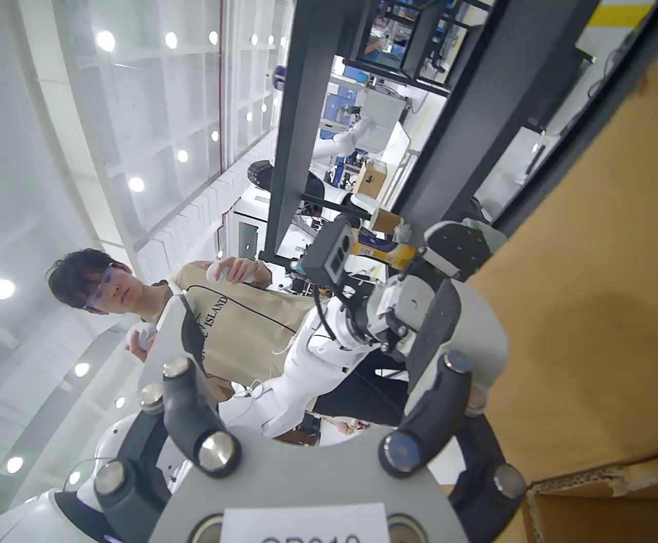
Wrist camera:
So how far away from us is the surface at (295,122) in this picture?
40.7 cm
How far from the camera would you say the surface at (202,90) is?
393.3 cm
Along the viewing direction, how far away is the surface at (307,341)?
40.2 cm
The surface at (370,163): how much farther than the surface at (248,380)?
86.9 cm
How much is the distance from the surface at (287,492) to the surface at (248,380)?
73.6 cm
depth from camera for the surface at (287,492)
5.0 cm
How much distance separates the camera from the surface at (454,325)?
7.9 cm
